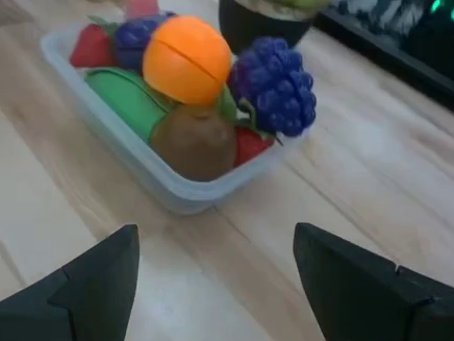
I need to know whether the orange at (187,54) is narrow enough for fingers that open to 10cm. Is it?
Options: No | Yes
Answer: Yes
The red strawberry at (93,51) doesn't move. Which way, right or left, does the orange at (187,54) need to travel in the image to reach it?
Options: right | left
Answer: left
